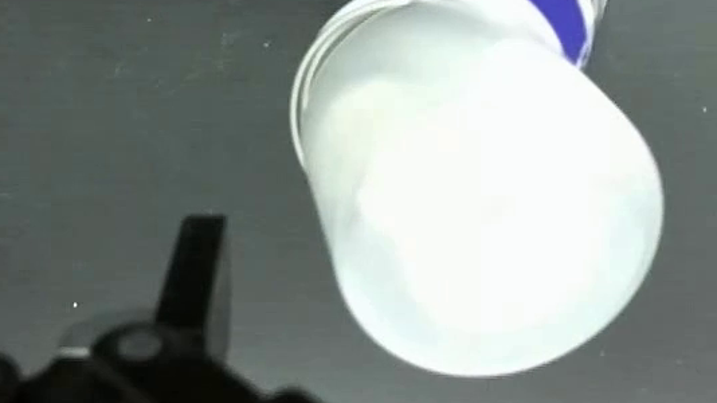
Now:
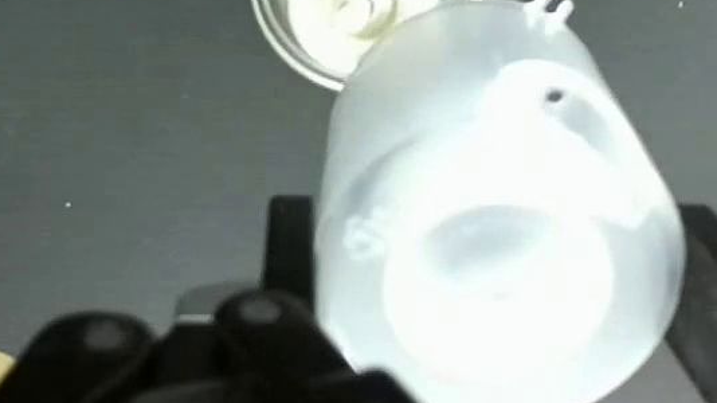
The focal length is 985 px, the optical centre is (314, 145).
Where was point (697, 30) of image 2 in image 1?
out of view
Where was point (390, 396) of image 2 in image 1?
on the gripper
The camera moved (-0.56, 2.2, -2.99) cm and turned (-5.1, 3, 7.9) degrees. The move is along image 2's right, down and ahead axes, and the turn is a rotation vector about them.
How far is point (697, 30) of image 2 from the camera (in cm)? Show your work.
Match in image 1: out of view, so can't triangulate
Depth: about 40.8 cm
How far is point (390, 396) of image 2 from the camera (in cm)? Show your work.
Match in image 1: it moves with the camera, so can't triangulate
Depth: about 9.8 cm
